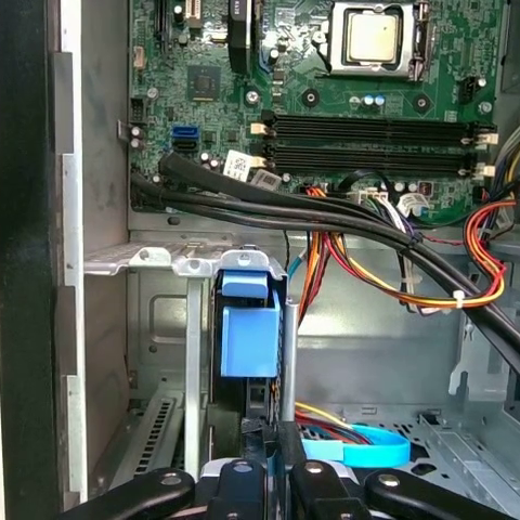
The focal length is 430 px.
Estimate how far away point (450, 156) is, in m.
0.29
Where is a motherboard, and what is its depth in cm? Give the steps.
Location: (322, 89)
Edge pixels: (130, 110), (492, 110)
Span in the image = 492 - 130 = 362 px
Physical span: about 24.4 cm
Distance = focal length * physical span / span in the image = 430 * 24.4 / 362 = 29.0 cm
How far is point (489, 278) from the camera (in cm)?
24.8
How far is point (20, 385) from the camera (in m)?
0.14
